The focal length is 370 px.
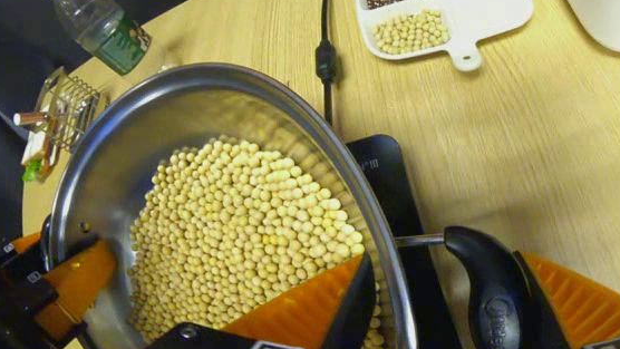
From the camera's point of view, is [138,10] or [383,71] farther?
[138,10]

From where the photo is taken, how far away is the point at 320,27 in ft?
1.091

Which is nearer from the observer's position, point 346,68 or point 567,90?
point 567,90

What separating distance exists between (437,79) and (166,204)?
233mm

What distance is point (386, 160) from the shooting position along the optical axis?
203 millimetres

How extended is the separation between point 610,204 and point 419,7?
0.241 meters

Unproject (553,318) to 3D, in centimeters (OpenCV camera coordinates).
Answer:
(6.8, 5.6, 8.5)

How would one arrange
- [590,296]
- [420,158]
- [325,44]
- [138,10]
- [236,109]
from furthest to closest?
[138,10]
[325,44]
[420,158]
[236,109]
[590,296]

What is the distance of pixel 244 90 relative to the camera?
0.569ft

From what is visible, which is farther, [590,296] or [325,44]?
[325,44]

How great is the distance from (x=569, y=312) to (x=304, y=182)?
5.81 inches

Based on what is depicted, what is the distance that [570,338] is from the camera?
0.071 meters

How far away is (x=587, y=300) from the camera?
3.40 inches

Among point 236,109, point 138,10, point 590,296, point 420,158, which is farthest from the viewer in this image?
point 138,10

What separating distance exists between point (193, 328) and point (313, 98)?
24.5cm

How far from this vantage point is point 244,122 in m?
0.206

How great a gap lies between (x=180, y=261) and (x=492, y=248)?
0.199m

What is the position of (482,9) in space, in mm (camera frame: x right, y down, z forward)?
(136, -154, 239)

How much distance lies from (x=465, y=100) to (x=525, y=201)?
0.096m

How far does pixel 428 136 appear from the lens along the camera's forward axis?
24.2 cm

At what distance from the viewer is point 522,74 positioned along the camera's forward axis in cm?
22.0

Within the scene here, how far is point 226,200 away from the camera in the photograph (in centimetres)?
22.2

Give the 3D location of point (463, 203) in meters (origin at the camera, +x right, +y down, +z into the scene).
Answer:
(0.097, 0.024, 0.216)
